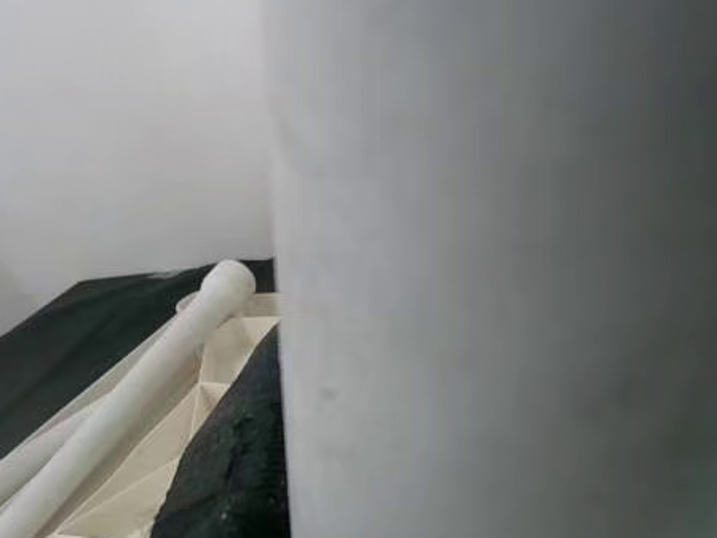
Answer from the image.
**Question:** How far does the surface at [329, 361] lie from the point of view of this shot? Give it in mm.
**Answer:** Approximately 61 mm

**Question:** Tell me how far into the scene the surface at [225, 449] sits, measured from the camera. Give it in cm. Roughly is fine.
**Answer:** Approximately 7 cm

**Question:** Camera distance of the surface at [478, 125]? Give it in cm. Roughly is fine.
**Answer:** Approximately 5 cm

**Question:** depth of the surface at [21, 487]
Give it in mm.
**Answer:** Approximately 490 mm

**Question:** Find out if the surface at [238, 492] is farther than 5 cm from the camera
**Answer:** Yes

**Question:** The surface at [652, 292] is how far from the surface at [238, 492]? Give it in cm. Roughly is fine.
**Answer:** Approximately 4 cm

